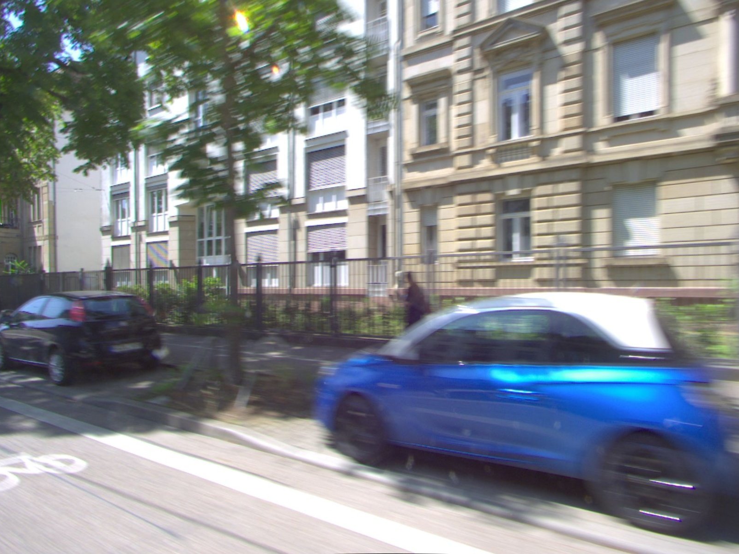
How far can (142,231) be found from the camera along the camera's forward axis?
86.3ft

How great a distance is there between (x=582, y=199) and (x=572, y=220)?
626 millimetres

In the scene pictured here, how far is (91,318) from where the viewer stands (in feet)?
25.4

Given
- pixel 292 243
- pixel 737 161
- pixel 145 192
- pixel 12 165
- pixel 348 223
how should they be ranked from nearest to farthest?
pixel 737 161 < pixel 12 165 < pixel 348 223 < pixel 292 243 < pixel 145 192

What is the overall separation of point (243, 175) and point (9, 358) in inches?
254

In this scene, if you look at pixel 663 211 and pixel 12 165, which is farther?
pixel 12 165

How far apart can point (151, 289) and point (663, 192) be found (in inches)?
610

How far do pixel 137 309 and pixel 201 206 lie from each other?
11.2ft

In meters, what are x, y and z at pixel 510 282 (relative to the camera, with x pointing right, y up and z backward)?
(4.41, -0.15, -13.99)

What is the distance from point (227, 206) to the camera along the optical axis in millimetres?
6303

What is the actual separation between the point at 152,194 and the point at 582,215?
22.8 meters

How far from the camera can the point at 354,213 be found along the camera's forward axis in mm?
17671

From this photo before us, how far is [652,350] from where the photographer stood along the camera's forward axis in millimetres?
3009

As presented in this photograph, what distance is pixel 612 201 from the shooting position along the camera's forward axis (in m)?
12.5

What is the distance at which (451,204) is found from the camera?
15.3 meters

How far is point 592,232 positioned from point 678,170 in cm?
253

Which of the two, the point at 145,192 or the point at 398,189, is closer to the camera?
the point at 398,189

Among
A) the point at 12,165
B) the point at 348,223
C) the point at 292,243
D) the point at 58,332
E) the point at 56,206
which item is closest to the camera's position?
the point at 58,332

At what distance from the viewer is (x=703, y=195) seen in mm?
11261

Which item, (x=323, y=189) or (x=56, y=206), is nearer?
(x=323, y=189)

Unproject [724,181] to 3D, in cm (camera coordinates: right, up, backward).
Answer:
(888, 230, -1102)

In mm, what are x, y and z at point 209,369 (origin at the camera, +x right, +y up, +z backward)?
(-2801, -1567, -8059)

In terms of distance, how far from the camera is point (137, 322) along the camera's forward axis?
820cm
